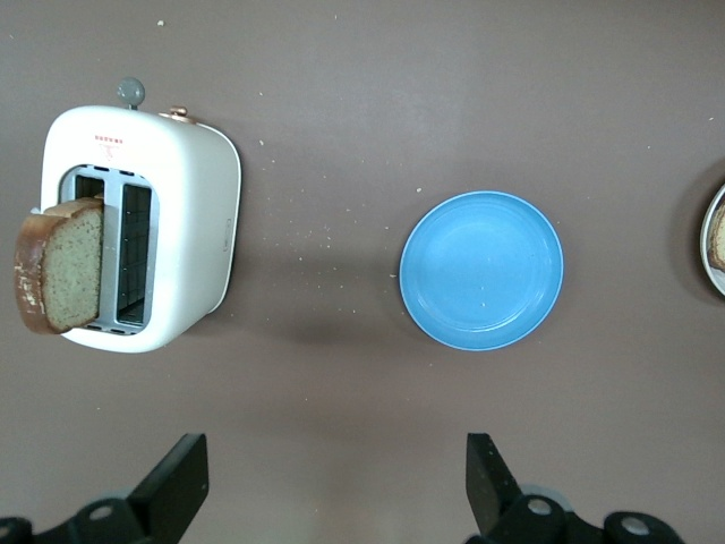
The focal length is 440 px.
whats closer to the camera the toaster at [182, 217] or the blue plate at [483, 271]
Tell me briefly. Going with the toaster.
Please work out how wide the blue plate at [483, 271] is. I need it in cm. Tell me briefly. About 19.9 cm, judging by the image.
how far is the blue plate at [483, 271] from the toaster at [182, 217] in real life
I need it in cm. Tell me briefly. Looks like 35.1 cm.
